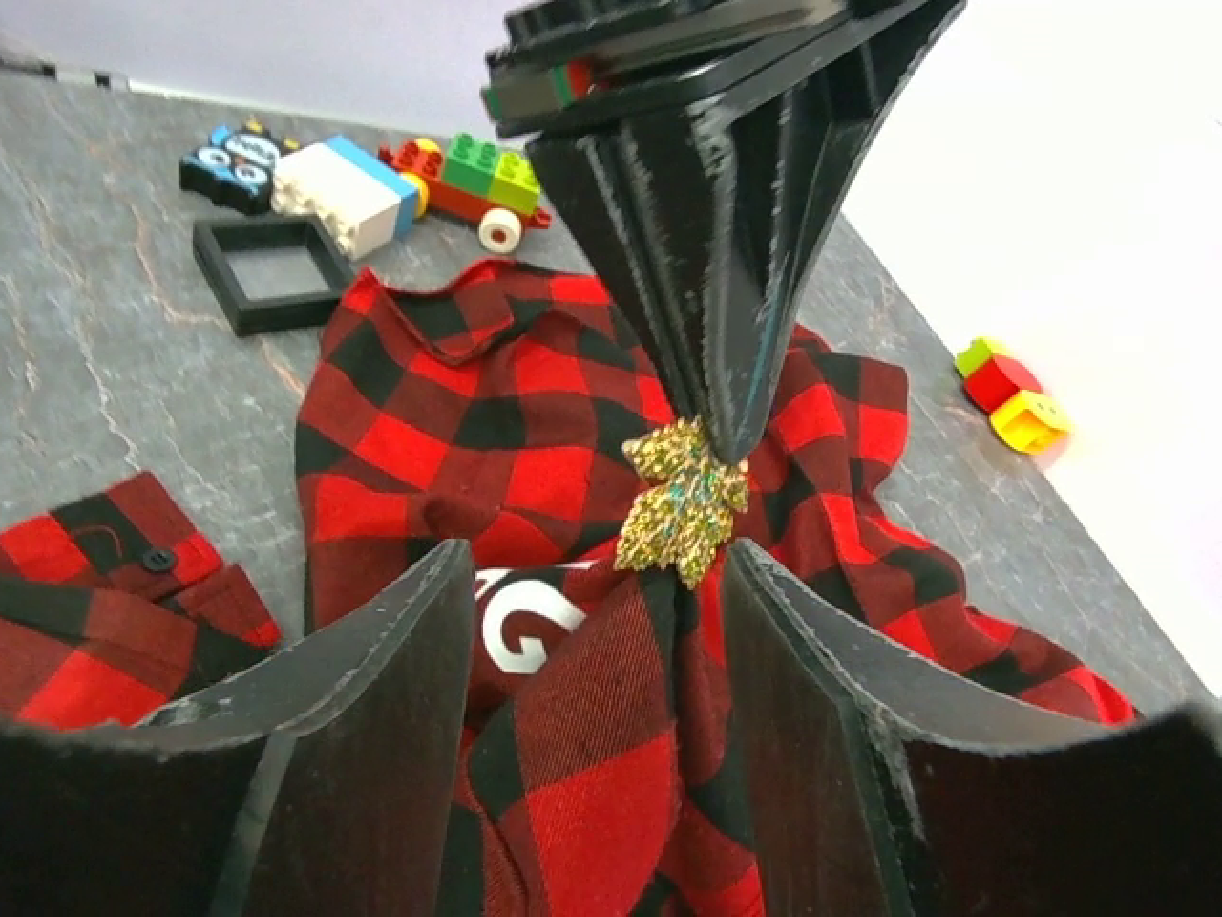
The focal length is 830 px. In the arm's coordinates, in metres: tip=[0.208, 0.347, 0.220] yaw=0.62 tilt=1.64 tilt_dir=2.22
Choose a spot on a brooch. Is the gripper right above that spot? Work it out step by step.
Brooch: at (684, 501)
Going straight down, the gripper lands at: (367, 885)
Error right in the picture ≈ 0.025 m
Error up in the picture ≈ 0.030 m
Picture right, in the arm's axes = (cos(yaw), sin(yaw)) = (cos(0.62), sin(0.62)) = (0.814, 0.581)
Picture up, in the arm's axes = (-sin(yaw), cos(yaw)) = (-0.581, 0.814)
Move = error right × picture right + error up × picture up = 0.025 × (0.814, 0.581) + 0.030 × (-0.581, 0.814) = (0.003, 0.039) m
Goal = tip + move = (0.208, 0.347) + (0.003, 0.039) = (0.211, 0.386) m
Distance to move = √(0.003² + 0.039²) = 0.039 m
Lined up (within 0.02 m)? 0.039 ≥ 0.02, so no
